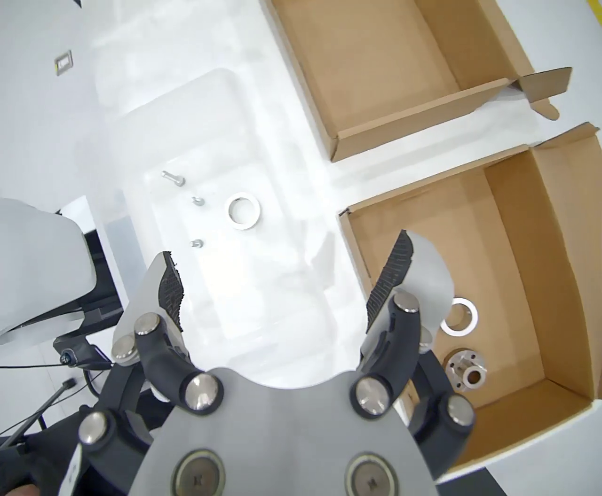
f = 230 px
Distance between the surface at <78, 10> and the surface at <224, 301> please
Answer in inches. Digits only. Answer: 76.4
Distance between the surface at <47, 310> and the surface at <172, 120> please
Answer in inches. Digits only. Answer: 12.4
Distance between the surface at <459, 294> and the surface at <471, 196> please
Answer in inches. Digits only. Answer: 5.3
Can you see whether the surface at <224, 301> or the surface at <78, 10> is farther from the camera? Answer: surface at <78, 10>
